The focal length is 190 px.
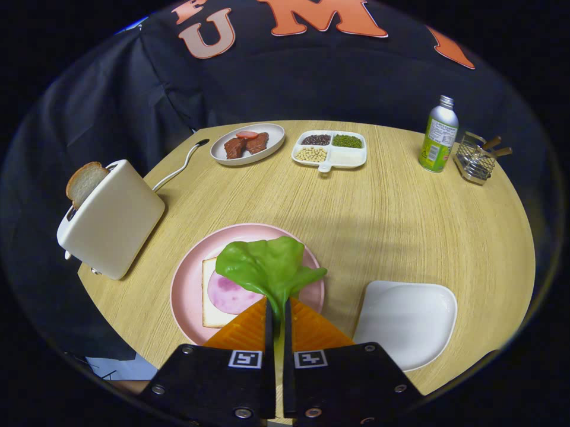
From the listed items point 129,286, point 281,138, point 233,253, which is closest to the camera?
point 233,253

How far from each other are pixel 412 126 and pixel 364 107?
17.1 centimetres

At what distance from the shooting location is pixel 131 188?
27.8cm

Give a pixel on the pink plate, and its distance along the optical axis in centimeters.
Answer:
(186, 290), 23.0 centimeters

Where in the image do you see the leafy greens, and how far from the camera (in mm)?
(266,265), 158 mm

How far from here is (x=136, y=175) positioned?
289 mm

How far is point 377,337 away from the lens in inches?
6.26

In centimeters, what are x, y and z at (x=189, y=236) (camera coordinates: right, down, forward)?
(-17.5, 4.7, 32.6)

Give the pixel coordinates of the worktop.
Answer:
(370,213)

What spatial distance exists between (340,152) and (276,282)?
34.4cm

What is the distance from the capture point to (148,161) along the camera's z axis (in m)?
0.83

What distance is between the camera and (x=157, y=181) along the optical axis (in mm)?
502

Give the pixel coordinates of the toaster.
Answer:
(111,219)

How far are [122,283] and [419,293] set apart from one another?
519 mm

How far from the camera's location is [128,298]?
24.8cm

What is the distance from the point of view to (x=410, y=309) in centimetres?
17.0

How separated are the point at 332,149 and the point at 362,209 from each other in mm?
182

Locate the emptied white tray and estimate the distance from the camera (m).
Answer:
(408, 320), 0.162 m

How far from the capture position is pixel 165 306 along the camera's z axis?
0.23m

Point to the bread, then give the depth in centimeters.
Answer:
(210,318), 19.2 centimeters

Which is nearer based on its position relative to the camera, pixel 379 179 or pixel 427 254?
pixel 427 254

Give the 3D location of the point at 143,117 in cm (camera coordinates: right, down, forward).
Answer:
(-71.6, -58.2, 67.6)

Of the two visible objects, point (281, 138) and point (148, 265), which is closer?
point (148, 265)
